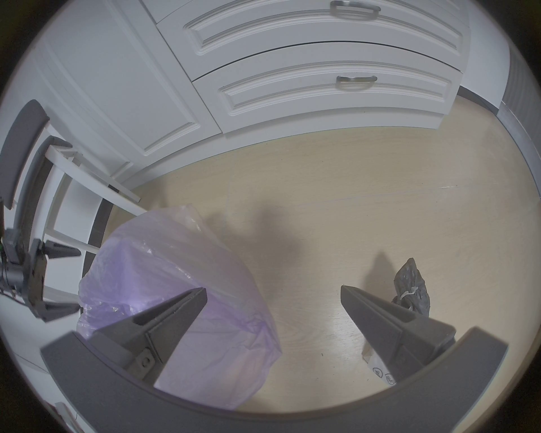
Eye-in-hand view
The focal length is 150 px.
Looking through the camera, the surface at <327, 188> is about thirty-four centimetres away.
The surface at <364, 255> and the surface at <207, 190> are forty-six centimetres apart.
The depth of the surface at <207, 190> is forty-four centimetres.
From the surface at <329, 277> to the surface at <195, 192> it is forty-six centimetres.
